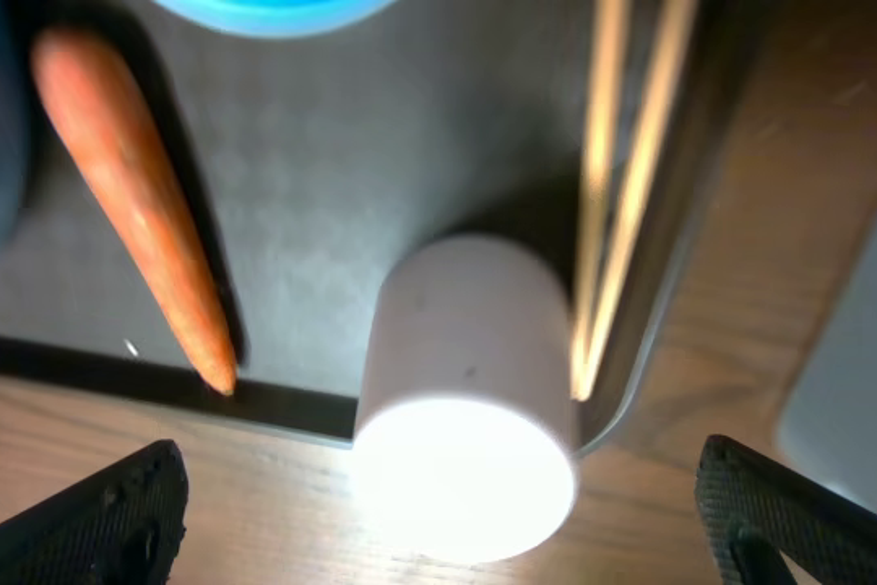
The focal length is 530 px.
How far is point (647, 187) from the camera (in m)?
0.178
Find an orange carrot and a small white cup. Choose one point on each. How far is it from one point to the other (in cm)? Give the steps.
Orange carrot: pixel (88, 90), depth ≈ 16.1 cm
Small white cup: pixel (463, 428), depth ≈ 12.2 cm
Offset across the image ≈ 14.7 cm
Depth offset = 16.1 - 12.2 = 3.9 cm
Total distance = sqrt(offset across the image^2 + depth offset^2) = sqrt(14.7^2 + 3.9^2) = 15.2 cm
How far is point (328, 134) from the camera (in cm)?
18.3
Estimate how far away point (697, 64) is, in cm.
16.2
